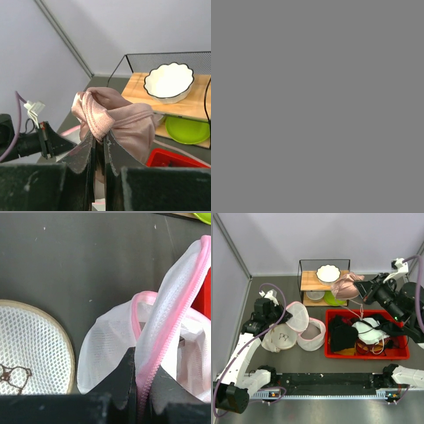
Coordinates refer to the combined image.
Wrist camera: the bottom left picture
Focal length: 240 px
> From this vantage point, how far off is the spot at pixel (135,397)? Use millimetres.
77
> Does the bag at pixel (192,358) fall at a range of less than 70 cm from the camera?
yes
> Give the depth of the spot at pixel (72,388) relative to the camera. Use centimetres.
33
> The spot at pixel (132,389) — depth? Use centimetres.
8
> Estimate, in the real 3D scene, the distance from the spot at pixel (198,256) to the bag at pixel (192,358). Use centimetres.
21
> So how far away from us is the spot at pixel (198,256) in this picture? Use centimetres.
11
